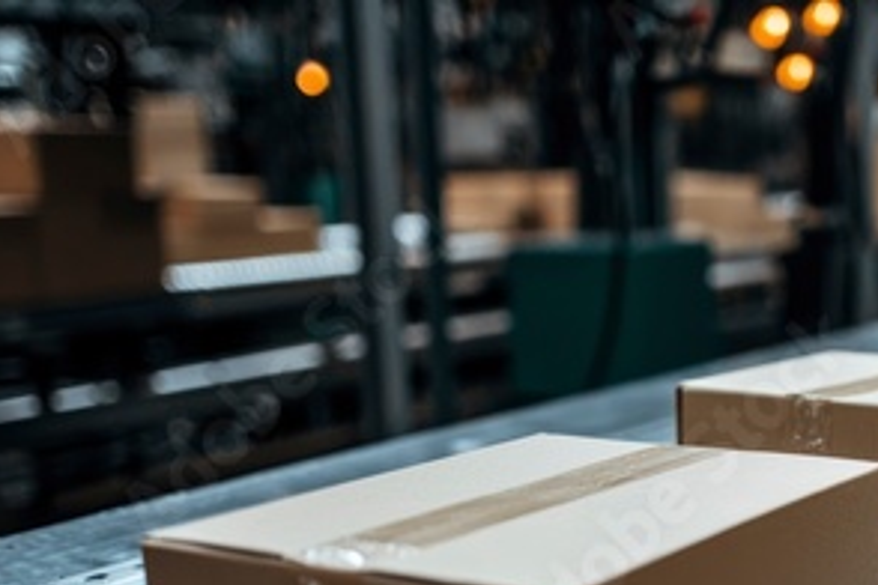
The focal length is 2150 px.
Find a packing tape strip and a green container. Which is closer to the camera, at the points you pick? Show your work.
Packing tape strip: pixel (819, 401), depth ≈ 190.8 cm
Green container: pixel (598, 323), depth ≈ 478.5 cm
Comparison: 190.8 < 478.5
Closer to the camera: packing tape strip
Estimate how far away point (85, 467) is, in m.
4.80
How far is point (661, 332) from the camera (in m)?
5.01
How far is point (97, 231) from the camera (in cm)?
404.4
